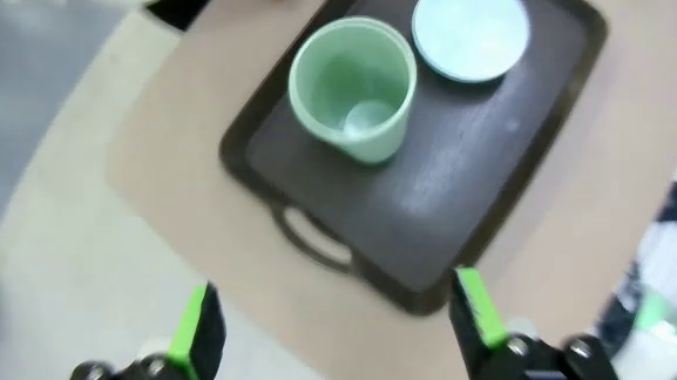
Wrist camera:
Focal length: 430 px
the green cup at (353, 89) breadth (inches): 4
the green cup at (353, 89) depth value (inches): 16
